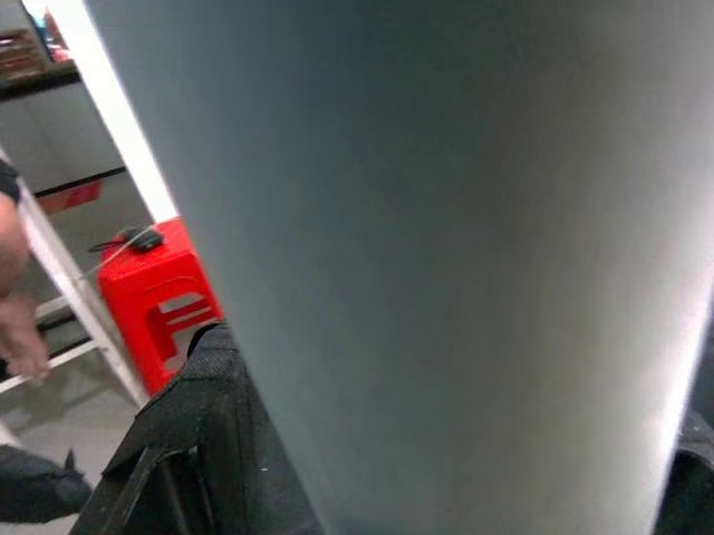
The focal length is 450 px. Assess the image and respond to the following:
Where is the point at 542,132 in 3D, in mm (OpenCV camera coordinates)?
(16, -11, 39)

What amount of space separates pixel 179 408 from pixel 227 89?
48mm

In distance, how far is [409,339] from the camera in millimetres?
48

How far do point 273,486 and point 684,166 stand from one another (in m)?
0.065

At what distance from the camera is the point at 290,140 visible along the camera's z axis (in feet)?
0.135

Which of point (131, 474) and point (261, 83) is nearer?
point (261, 83)

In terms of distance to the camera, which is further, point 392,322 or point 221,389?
point 221,389

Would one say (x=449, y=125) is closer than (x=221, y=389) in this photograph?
Yes

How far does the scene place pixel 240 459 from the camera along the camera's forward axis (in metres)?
0.067

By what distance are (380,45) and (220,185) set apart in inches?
0.83

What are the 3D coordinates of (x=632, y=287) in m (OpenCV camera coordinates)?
(0.029, 0.003, 0.048)

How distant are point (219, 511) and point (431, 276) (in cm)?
4.8

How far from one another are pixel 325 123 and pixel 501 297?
0.079ft

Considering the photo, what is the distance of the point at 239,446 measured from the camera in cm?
6.7

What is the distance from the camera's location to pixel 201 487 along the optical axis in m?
0.064

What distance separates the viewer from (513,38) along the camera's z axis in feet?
0.118

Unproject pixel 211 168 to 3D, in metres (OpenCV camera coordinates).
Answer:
(-0.015, -0.009, 0.046)

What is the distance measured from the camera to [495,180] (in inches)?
1.59

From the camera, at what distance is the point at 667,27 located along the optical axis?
37 millimetres

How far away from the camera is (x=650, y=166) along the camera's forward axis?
42 mm
